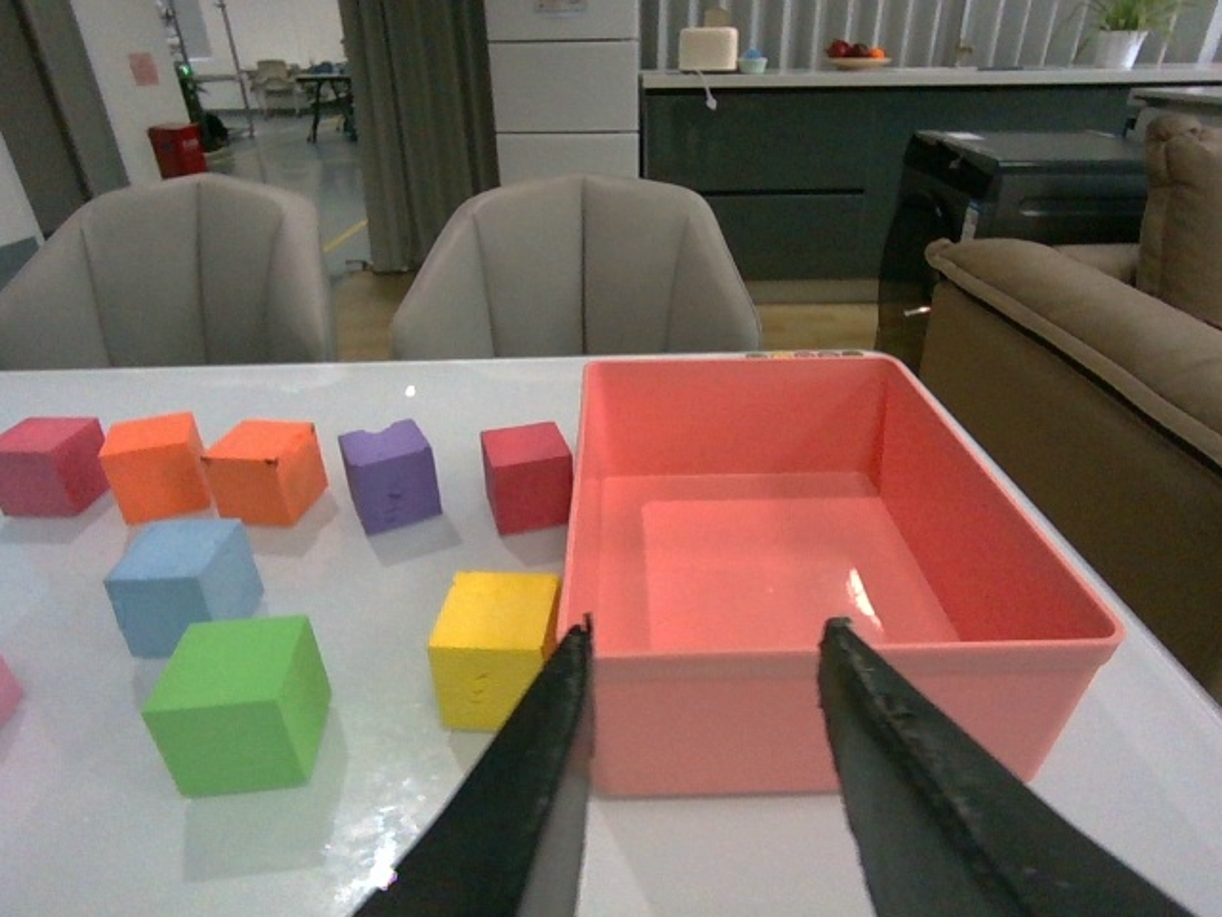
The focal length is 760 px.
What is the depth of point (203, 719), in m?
0.355
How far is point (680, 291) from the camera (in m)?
1.023
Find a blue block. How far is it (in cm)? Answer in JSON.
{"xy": [188, 572], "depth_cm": 43.8}
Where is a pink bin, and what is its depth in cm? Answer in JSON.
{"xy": [760, 497], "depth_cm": 61.5}
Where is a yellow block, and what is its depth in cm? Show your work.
Location: (493, 631)
Endpoints: (484, 729), (498, 573)
Size in the image = √((498 − 484)² + (729 − 573)²) = 157 px
True size ≈ 8.4 cm
Depth = focal length × true size ÷ size in the image = 760 × 8.4 ÷ 157 = 40.7 cm
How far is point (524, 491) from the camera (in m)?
0.562
